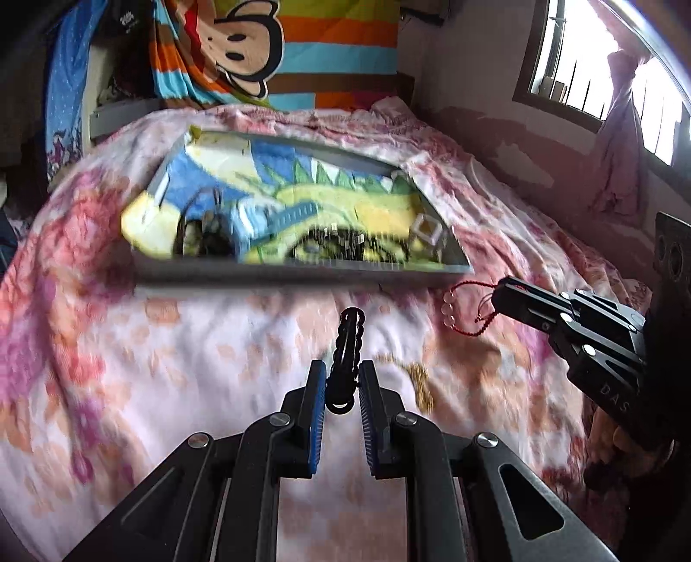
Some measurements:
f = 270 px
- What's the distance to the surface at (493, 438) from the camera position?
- Depth: 64 millimeters.
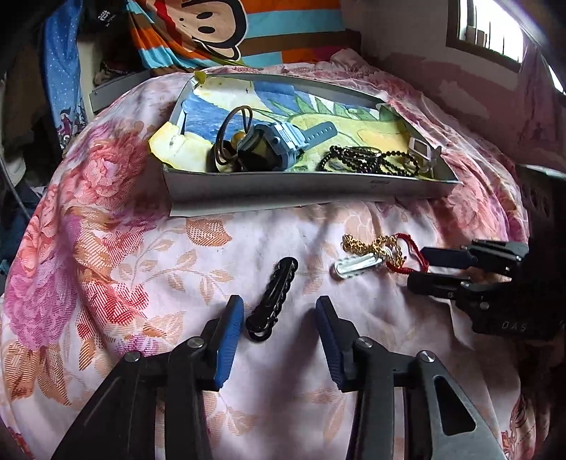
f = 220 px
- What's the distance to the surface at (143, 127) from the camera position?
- Depth: 213 millimeters.
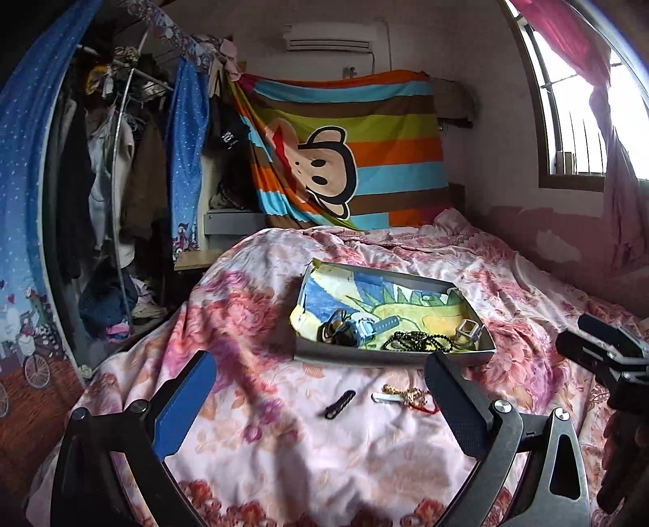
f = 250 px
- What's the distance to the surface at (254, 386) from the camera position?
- Depth: 258 millimeters.
